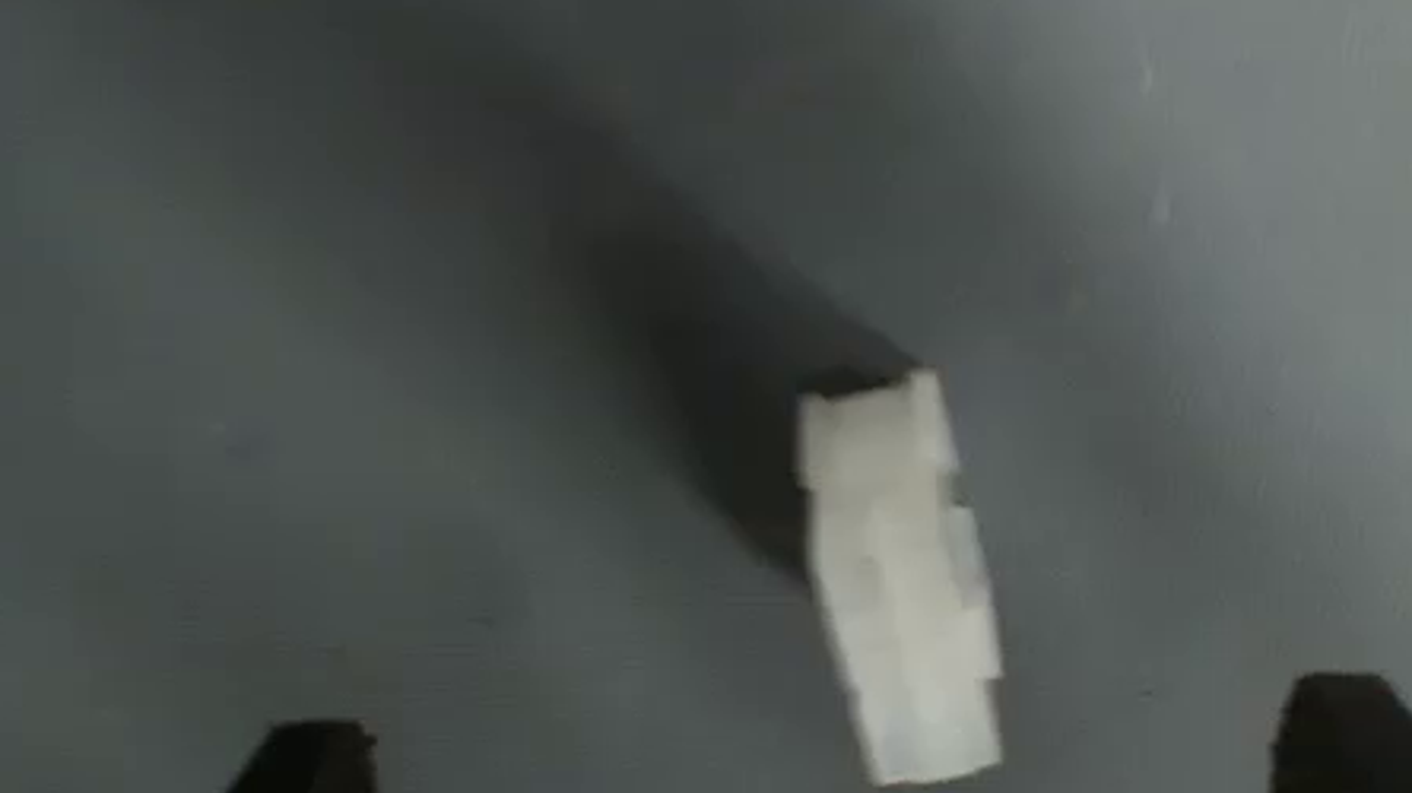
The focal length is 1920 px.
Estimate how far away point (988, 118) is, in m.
0.158
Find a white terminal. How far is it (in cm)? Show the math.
Location: (899, 569)
Edge pixels: (860, 396), (943, 777)
Apparent size = sqrt((943 - 860)**2 + (777 - 396)**2) = 390 px
Physical size ~ 3.1 cm
Depth = focal length * physical size / apparent size = 1920 * 3.1 / 390 = 15.3 cm
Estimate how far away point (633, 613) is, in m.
0.179
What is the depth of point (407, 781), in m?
0.188
